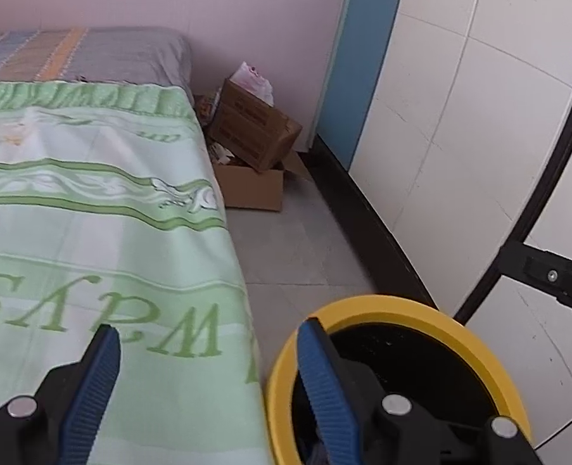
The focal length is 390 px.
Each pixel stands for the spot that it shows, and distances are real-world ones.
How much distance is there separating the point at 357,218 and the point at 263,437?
1179mm

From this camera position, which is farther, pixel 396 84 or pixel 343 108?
pixel 343 108

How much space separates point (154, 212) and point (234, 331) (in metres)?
0.173

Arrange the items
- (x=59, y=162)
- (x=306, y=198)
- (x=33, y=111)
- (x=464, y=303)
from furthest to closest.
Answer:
(x=306, y=198) → (x=464, y=303) → (x=33, y=111) → (x=59, y=162)

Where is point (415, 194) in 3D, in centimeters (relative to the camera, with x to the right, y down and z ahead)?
(37.9, -10.6, 108.0)

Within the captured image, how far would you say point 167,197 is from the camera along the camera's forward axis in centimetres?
42.7

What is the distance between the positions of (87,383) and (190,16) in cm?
153.6

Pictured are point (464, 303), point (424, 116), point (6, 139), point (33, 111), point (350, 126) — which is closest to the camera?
point (6, 139)

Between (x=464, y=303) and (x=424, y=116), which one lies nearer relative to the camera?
(x=464, y=303)

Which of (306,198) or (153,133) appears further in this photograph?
(306,198)

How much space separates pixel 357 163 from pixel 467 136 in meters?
0.550

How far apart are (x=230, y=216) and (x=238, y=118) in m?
0.351

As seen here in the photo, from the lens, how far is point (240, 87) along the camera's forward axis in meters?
1.260

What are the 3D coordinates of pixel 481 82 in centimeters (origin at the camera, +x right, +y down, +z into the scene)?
(49.3, -35.5, 81.4)

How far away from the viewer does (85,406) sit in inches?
2.93

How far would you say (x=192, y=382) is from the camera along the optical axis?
25.8cm

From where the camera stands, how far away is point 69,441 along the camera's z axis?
0.062 meters

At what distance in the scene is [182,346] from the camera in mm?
283

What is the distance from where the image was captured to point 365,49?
1.311 meters

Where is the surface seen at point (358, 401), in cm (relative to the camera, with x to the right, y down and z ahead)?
(1.8, 3.8, 8.2)

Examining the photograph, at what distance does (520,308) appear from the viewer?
0.712m

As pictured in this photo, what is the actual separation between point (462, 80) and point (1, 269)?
102.3cm

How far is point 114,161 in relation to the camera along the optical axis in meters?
0.446
